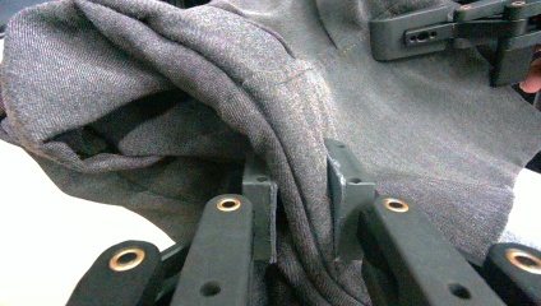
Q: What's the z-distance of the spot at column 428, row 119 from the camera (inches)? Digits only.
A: 6.1
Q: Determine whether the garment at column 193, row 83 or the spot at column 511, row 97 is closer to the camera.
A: garment at column 193, row 83
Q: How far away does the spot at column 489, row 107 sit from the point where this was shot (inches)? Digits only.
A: 6.2
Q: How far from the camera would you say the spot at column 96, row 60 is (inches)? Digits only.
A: 3.3
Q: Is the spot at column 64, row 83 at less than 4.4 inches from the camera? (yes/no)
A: yes
